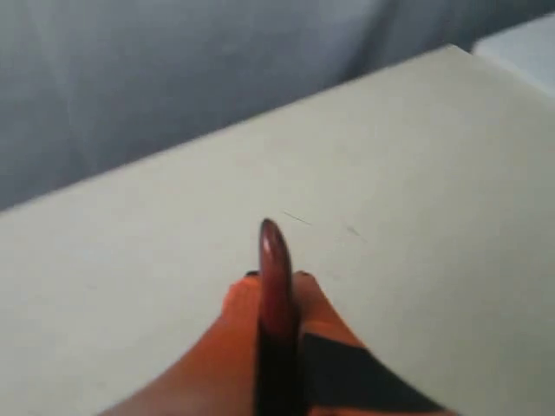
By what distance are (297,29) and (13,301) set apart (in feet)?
1.54

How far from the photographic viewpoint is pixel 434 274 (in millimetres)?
392

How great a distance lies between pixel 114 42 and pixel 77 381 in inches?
13.11

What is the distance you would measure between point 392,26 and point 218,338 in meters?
0.73

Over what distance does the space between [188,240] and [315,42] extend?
0.39 m

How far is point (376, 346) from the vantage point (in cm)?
33.9

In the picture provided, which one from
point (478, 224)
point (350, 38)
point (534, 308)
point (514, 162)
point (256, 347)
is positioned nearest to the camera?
point (256, 347)

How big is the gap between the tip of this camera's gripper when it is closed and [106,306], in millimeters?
254

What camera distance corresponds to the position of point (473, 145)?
0.53 m

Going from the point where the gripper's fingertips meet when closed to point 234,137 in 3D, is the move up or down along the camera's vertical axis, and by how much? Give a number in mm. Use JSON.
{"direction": "up", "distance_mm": 89}

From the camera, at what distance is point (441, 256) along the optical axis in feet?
1.33

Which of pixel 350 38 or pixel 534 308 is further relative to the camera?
pixel 350 38

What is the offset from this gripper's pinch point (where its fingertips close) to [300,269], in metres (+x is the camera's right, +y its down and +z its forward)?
(0.020, 0.039, 0.255)

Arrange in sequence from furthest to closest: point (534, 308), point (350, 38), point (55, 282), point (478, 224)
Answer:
point (350, 38), point (478, 224), point (534, 308), point (55, 282)

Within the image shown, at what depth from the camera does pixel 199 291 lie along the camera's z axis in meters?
0.35

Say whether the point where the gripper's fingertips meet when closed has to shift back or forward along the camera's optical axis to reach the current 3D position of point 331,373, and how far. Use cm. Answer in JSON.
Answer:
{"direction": "back", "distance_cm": 4.9}

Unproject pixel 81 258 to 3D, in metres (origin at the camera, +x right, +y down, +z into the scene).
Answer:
(-0.159, 0.057, 0.352)

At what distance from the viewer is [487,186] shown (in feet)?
1.58

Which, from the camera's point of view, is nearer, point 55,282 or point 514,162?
point 55,282

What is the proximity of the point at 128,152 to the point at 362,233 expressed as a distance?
1.077 ft

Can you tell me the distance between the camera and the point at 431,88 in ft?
1.97

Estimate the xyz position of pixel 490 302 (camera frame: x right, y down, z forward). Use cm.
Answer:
(18.9, 10.0, 38.0)

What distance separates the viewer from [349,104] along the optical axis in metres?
0.55

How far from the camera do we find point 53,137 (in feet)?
1.61

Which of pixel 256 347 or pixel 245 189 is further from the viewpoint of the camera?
pixel 245 189

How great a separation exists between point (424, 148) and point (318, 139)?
12.9 cm

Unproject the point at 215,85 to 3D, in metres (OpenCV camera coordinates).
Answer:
(-0.082, -0.139, 0.576)
